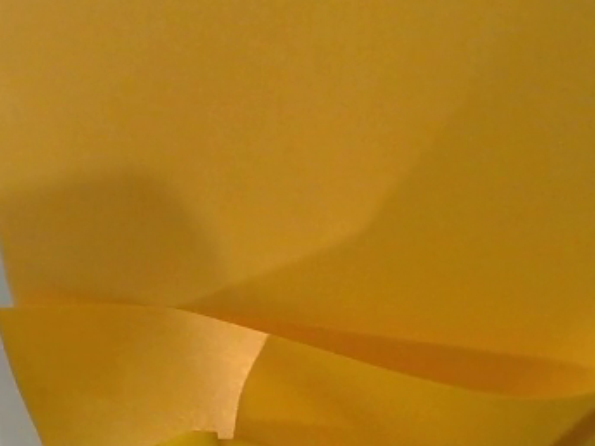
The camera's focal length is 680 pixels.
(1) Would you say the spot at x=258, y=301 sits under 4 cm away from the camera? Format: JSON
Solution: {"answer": false}
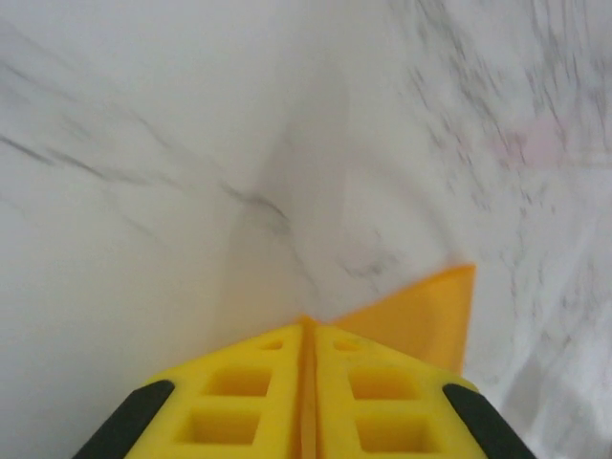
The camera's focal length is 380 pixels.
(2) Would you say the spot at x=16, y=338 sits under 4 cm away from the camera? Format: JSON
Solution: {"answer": false}
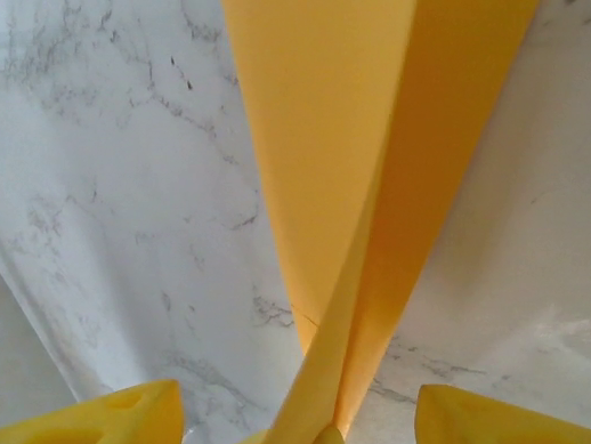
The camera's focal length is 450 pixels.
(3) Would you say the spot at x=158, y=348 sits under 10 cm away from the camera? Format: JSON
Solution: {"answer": false}
